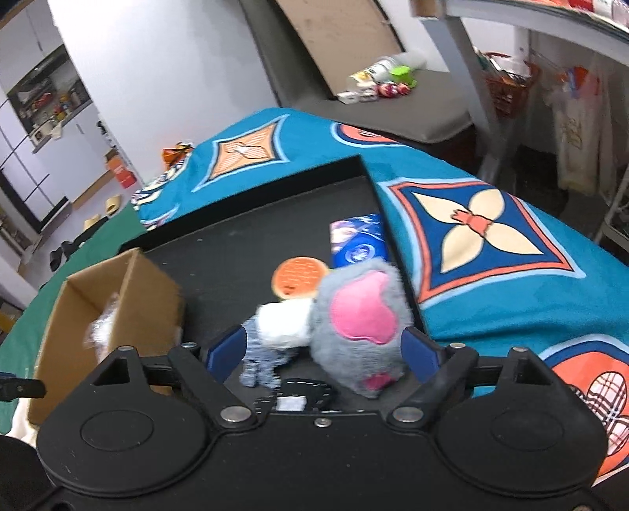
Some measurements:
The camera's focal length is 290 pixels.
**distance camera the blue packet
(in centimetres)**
The depth of the blue packet is 28.3 cm.

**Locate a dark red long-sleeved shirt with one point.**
This photo doesn't show any dark red long-sleeved shirt.

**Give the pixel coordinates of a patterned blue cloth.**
491,236

